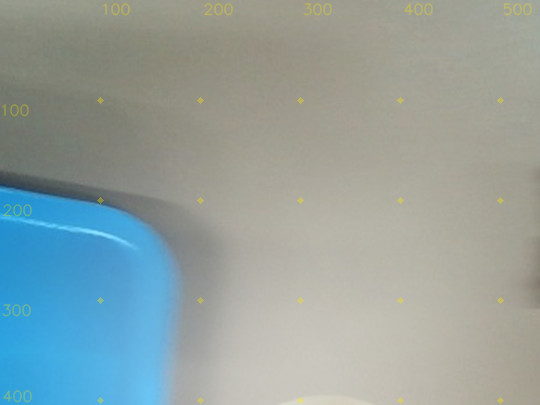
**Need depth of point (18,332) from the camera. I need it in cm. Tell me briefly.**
Somewhere near 35.3 cm.

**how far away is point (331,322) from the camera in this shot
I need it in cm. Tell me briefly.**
I'd say 33.4 cm.

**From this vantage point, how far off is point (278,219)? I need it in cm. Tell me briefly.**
32.4 cm.

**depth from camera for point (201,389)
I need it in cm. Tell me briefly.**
35.3 cm from the camera.

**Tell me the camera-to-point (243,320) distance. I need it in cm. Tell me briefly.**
34.0 cm, roughly.

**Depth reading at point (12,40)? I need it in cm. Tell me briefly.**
About 31.7 cm.

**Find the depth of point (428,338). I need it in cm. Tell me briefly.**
Around 33.0 cm.

